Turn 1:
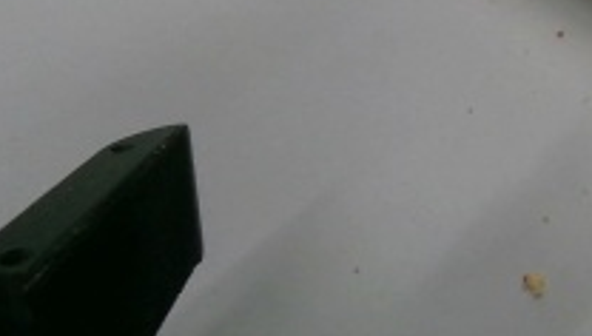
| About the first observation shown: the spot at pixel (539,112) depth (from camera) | 13.4cm |
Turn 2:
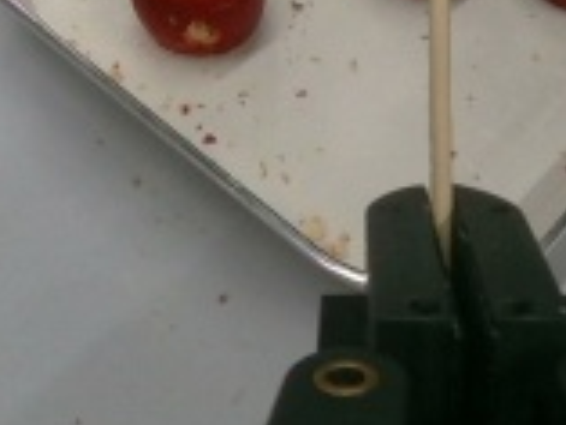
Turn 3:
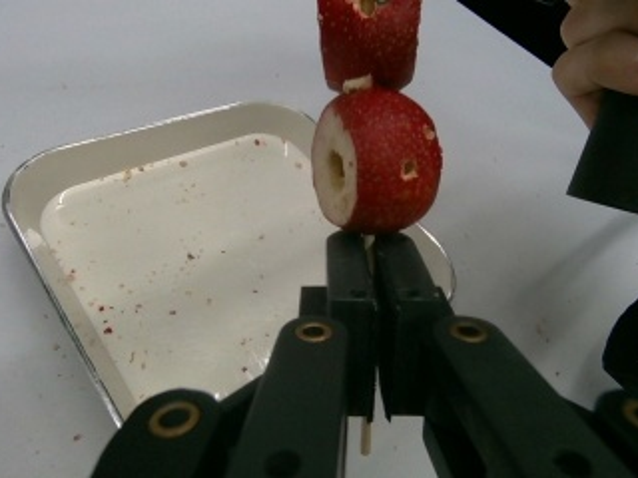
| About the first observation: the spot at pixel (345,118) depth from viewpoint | 13.9cm |
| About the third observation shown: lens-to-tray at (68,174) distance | 18.8cm |
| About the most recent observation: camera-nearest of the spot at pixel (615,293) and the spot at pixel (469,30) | The spot at pixel (615,293) |
